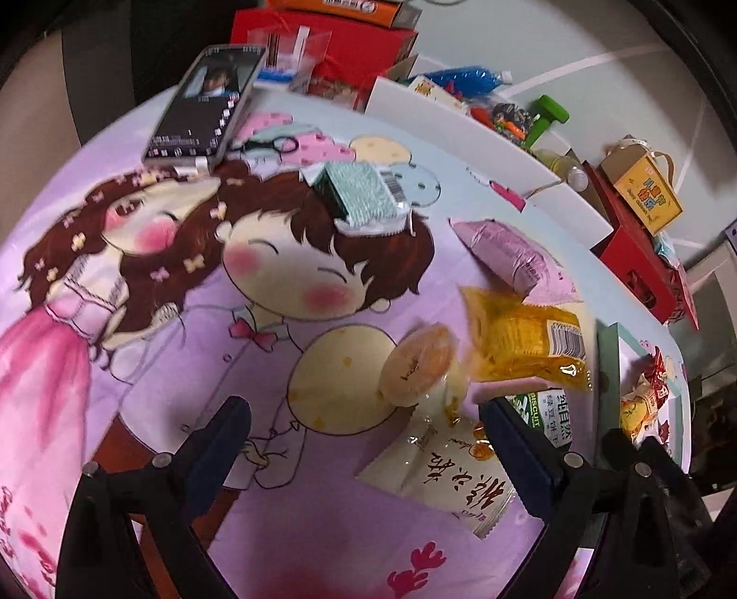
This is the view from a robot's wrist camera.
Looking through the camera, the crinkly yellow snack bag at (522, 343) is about 15.2 cm away.
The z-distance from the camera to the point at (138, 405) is 10.7 cm.
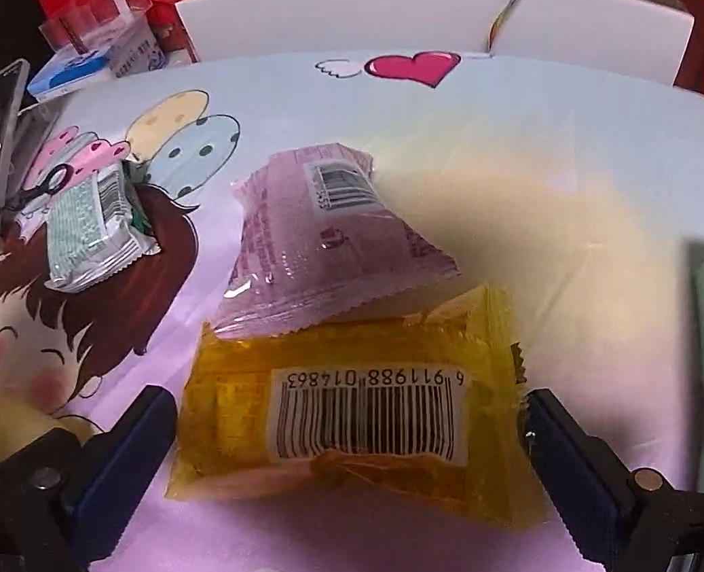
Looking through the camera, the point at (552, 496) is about 8.4 cm away.
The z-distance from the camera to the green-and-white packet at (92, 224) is 16.7 cm.
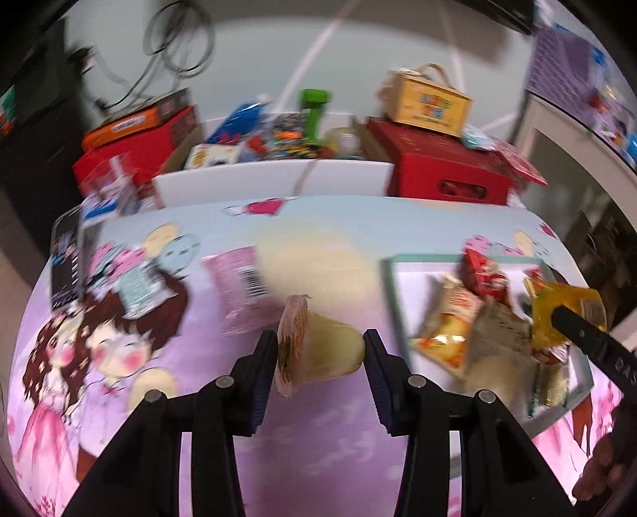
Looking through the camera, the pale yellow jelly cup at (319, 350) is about 9.8 cm away.
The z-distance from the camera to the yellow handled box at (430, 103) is 44.2 cm.
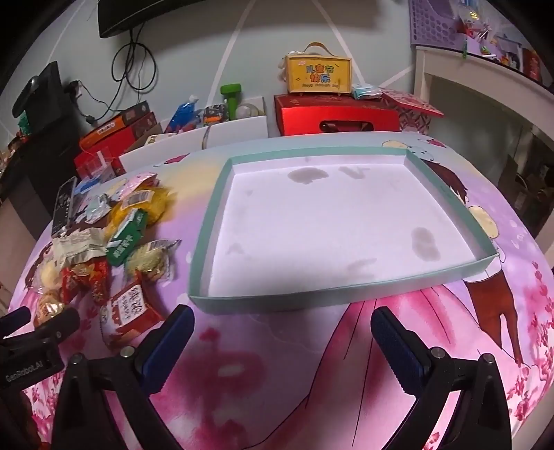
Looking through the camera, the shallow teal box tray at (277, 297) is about 14.7 cm away.
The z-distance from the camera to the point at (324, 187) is 26.6 cm.
